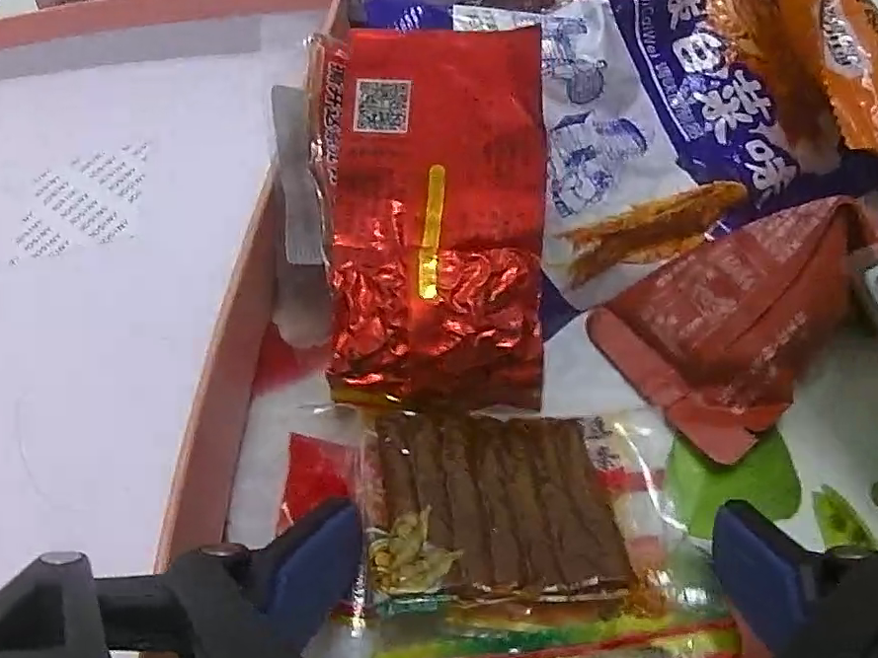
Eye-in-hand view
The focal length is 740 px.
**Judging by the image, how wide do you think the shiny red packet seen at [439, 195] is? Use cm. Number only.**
5.4

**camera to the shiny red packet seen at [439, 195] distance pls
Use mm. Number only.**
186

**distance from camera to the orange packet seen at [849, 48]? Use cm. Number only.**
20.2

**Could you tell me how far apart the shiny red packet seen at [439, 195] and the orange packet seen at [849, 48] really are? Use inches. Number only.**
5.2

